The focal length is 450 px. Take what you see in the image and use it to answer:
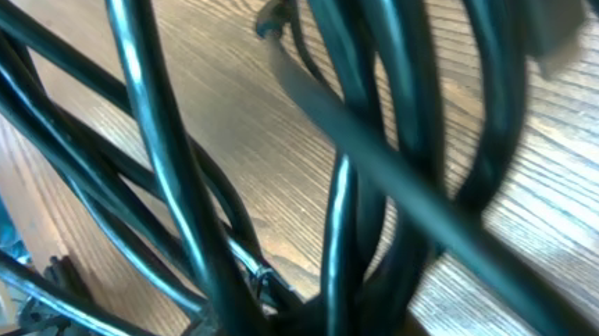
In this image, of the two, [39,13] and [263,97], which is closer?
[263,97]

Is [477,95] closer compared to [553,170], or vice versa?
[553,170]

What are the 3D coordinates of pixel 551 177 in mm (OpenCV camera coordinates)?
(142, 5, 248)

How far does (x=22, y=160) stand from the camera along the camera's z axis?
67.8 centimetres

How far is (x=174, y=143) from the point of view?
0.226 feet

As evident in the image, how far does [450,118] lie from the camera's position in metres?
0.288

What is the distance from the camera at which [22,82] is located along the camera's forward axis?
10.2 cm

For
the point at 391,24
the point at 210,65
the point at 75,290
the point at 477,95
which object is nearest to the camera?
the point at 391,24

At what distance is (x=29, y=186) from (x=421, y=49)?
0.708 m

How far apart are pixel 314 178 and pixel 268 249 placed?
0.069m

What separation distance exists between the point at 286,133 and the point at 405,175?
0.306 meters

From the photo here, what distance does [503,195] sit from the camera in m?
0.263

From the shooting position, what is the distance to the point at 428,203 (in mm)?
68

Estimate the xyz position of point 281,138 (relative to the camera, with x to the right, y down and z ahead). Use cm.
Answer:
(-1.4, -2.5, 37.4)

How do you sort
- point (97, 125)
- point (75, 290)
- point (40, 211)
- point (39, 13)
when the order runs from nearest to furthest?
point (75, 290) → point (97, 125) → point (40, 211) → point (39, 13)

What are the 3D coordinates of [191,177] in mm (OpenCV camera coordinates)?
(-17, 1, 70)

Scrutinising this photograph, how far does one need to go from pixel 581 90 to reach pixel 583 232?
78mm

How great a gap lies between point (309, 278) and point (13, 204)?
0.536 meters

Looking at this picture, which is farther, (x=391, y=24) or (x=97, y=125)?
(x=97, y=125)

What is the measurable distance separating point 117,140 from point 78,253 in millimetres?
139

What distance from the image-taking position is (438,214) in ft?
0.223

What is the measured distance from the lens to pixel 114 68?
0.554m

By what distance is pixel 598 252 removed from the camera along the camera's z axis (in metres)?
0.231
